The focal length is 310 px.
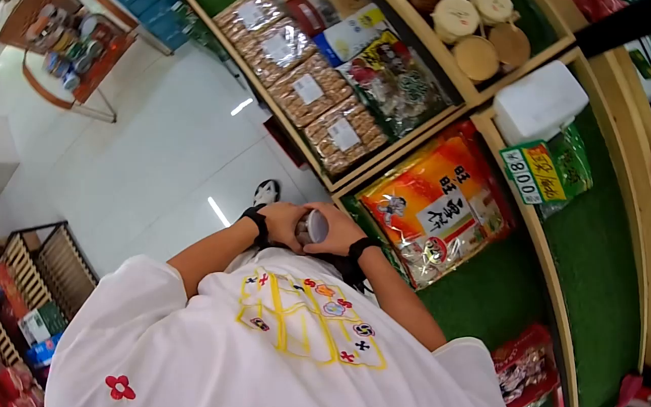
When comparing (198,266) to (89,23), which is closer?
(198,266)

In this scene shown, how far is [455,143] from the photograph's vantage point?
2.786ft

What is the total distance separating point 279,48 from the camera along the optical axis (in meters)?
0.872

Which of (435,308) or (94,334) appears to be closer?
(94,334)

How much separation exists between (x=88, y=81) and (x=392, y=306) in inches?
58.93

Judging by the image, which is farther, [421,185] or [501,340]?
[501,340]

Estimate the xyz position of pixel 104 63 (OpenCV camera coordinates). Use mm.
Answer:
(-970, -661, 1046)

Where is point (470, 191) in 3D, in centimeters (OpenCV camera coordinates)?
(42.4, -4.0, 84.5)

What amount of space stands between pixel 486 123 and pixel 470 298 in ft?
2.673

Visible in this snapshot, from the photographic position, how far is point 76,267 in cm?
146.8

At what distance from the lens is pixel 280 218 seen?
2.084ft

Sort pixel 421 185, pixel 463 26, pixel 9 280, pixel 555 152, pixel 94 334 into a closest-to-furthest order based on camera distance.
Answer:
pixel 94 334
pixel 463 26
pixel 555 152
pixel 421 185
pixel 9 280

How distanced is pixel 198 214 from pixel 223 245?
48.25 inches

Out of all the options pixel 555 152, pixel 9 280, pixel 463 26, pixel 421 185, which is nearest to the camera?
pixel 463 26

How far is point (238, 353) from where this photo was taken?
8.83 inches

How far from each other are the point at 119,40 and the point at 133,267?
4.058 feet

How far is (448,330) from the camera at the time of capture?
96.5 centimetres

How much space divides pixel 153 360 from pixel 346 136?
79.8cm

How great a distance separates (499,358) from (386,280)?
78.6 centimetres

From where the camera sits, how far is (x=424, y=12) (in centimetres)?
48.2

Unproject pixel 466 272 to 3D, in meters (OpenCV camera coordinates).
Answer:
(0.611, 0.286, 1.227)

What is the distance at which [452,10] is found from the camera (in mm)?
392

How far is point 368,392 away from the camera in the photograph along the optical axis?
0.228 meters
